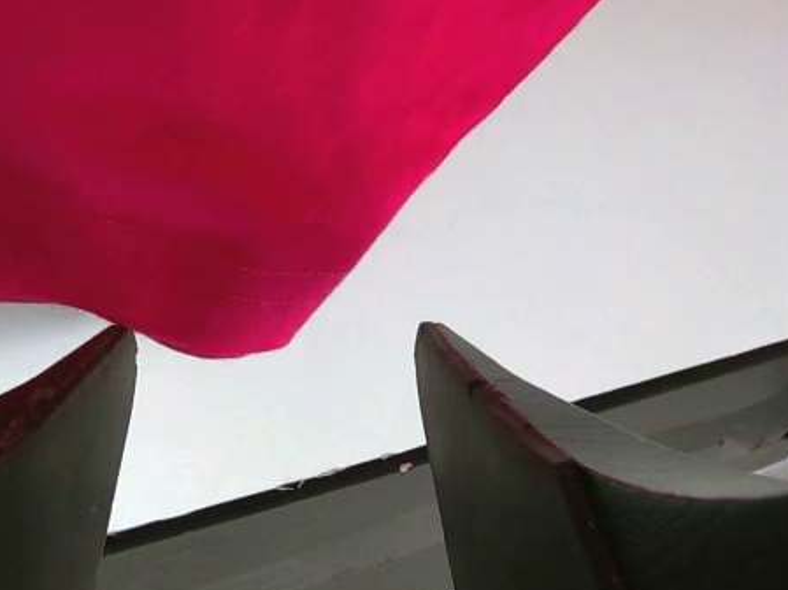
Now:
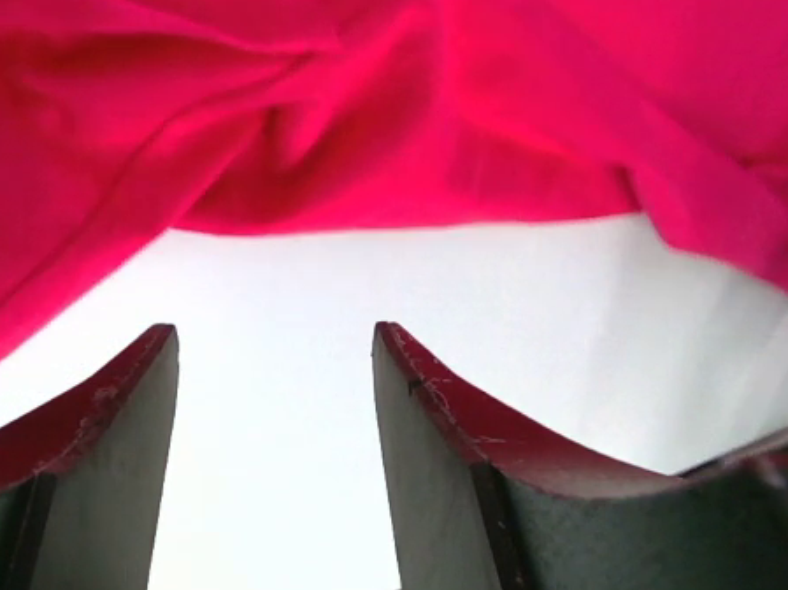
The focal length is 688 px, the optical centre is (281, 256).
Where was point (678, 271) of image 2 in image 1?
out of view
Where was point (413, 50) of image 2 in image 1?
out of view
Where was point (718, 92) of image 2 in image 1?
out of view
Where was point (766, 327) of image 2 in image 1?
out of view
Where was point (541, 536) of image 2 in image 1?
on the gripper
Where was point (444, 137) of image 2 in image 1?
out of view
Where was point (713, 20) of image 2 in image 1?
out of view
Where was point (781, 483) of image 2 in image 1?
on the gripper
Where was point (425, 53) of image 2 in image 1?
out of view
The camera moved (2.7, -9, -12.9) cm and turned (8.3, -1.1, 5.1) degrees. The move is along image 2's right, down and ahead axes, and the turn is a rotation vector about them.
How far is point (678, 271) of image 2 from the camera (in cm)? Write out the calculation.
Match in image 1: out of view, so can't triangulate
Depth by eye: about 35.7 cm
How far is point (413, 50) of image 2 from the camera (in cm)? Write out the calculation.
Match in image 1: out of view, so can't triangulate
Depth by eye: about 21.2 cm
